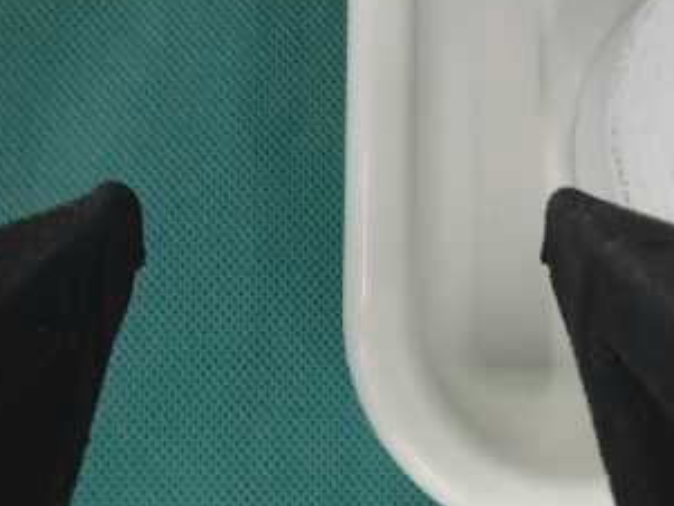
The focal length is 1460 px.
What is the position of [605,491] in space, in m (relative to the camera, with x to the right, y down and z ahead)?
(0.038, 0.033, 0.206)

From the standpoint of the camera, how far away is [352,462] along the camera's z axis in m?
0.243

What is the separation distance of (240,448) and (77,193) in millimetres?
51

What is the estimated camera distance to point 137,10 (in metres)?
0.253

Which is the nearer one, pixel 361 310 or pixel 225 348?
pixel 361 310

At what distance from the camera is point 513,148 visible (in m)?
0.257

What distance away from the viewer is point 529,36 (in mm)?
262

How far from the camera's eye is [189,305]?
24.5 centimetres

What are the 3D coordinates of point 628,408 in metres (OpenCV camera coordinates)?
(0.026, 0.014, 0.132)

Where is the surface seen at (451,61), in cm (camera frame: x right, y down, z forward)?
(2.0, -3.4, 25.9)

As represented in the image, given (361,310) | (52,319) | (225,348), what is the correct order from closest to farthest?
(52,319) < (361,310) < (225,348)

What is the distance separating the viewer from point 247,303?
24.6 centimetres

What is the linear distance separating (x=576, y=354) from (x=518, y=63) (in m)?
0.125

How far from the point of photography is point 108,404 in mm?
240

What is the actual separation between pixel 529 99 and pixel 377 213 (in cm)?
6.0

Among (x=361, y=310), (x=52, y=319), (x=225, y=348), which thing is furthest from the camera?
(x=225, y=348)

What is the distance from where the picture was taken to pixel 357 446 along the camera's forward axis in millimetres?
244

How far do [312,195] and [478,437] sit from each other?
0.060m

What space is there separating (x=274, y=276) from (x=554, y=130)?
0.187ft

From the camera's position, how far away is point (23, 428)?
12.9cm

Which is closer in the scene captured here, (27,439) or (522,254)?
(27,439)

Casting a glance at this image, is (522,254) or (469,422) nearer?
(469,422)
